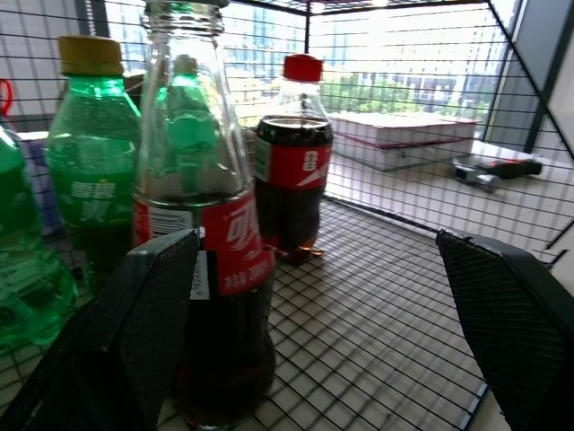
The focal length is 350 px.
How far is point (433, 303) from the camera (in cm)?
25.3
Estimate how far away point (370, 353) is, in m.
0.209
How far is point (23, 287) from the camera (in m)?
0.178
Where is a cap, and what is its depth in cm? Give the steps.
Position in the image: (91, 56)
Edges: (91, 36), (91, 74)
Apparent span = 74 - 36 = 38 px
Real span ≈ 1.8 cm
Depth = focal length × real span / apparent span = 350 × 1.8 / 38 = 16.6 cm
